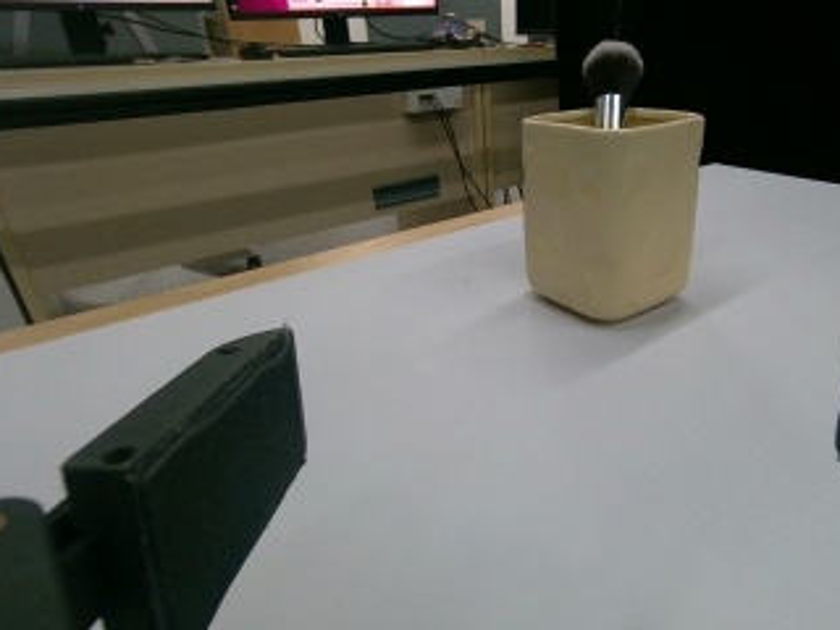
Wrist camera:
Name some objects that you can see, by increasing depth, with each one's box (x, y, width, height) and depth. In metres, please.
- beige square cup: [522, 108, 184, 215]; 0.292 m
- black makeup brush: [583, 39, 60, 90]; 0.337 m
- white power outlet: [404, 87, 58, 26]; 1.577 m

